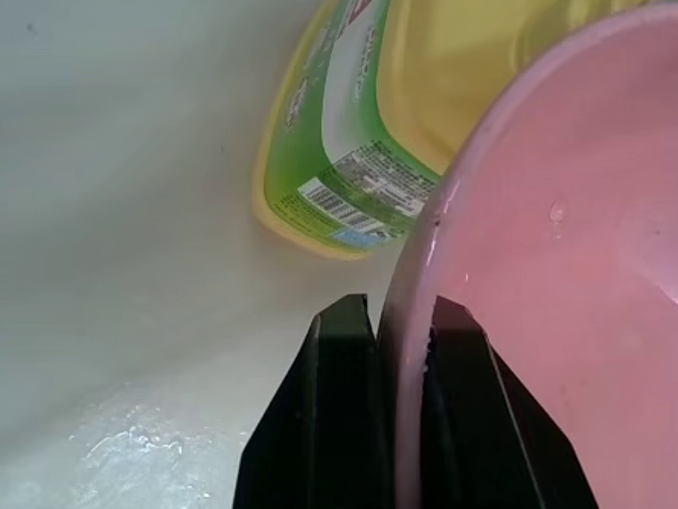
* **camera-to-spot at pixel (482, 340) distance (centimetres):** 7
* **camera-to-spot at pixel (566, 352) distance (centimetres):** 13
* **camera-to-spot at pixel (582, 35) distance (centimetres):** 8
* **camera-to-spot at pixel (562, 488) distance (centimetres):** 6
